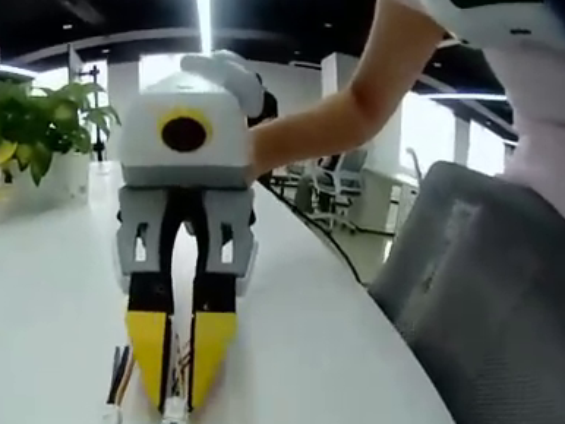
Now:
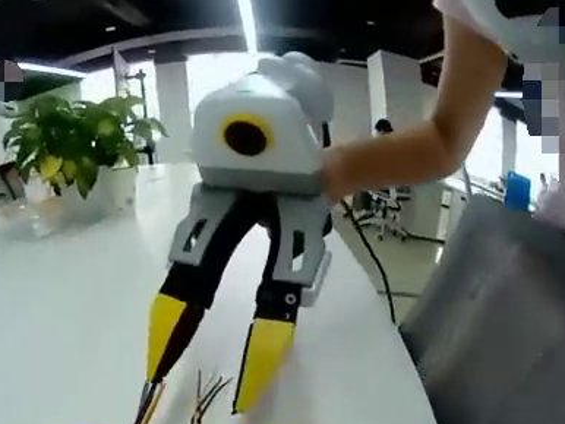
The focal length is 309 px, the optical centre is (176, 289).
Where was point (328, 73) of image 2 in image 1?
[279, 74]
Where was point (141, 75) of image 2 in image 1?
[95, 71]
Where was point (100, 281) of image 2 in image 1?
[55, 261]
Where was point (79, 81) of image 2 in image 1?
[31, 80]
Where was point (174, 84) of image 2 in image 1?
[126, 84]
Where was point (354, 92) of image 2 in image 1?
[307, 93]
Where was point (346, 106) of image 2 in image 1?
[295, 105]
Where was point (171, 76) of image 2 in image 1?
[123, 77]
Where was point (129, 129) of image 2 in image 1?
[84, 116]
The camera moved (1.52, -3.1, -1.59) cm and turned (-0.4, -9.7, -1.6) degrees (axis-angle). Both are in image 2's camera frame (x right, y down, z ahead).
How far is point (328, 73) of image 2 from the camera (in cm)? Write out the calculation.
Match in image 1: (279, 74)
Lens distortion: too large to triangulate
Depth: about 359.0 cm
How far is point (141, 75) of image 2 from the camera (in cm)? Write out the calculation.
Match in image 1: (95, 71)
Lens distortion: too large to triangulate
Depth: about 176.6 cm
